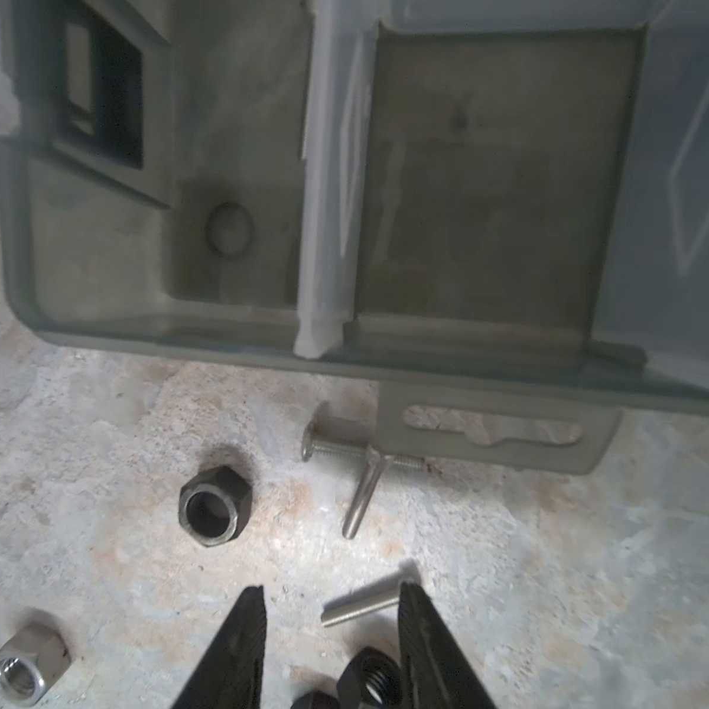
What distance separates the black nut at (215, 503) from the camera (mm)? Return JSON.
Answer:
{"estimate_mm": 130}
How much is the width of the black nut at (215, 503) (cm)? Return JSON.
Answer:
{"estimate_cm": 2.2}
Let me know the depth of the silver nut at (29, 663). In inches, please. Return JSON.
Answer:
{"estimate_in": 6.0}
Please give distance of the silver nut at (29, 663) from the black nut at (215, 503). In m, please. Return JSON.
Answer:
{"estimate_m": 0.104}
